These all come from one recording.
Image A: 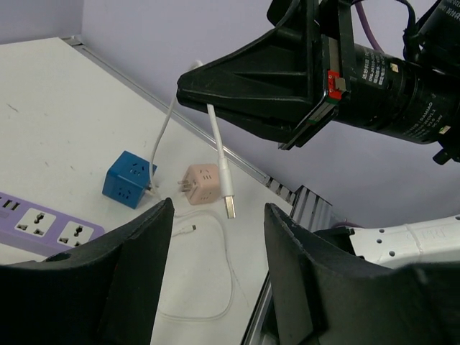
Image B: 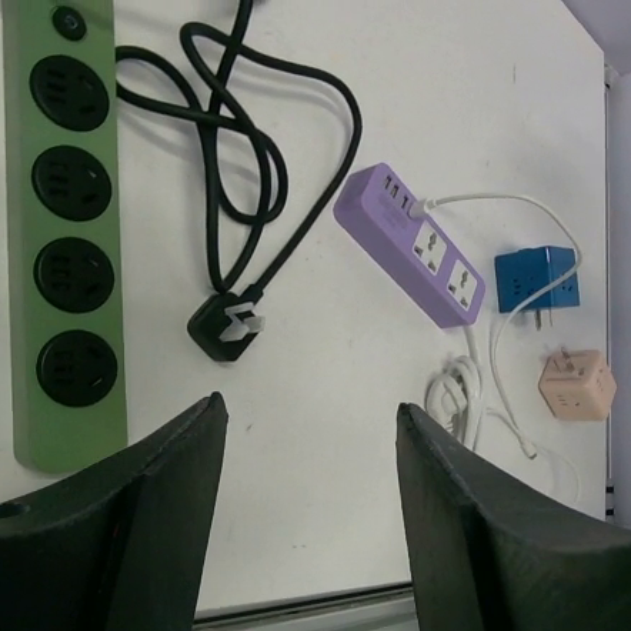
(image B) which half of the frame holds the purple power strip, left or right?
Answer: right
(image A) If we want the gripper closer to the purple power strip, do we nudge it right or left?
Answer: left
